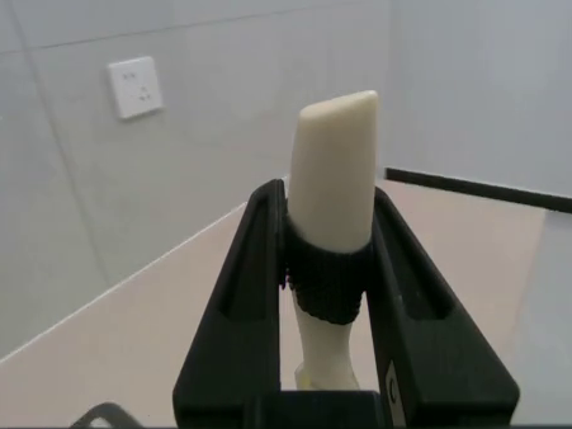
Q1. How far does the camera sit from the spot at (88, 64)?
A1. approx. 61 centimeters

Q2. what depth is the spot at (138, 146) at
A2. approx. 71 centimeters

Q3. What's the range from the camera to the spot at (240, 193)?
A3. approx. 97 centimeters

Q4. Does the camera see the spot at (190, 212) at a greater distance than the spot at (22, 336)? True or false?
A4. true

Q5. Say the depth of the spot at (137, 290).
A5. approx. 74 centimeters

Q6. I want to know how far the spot at (122, 127) is from the camera.
A6. approx. 68 centimeters

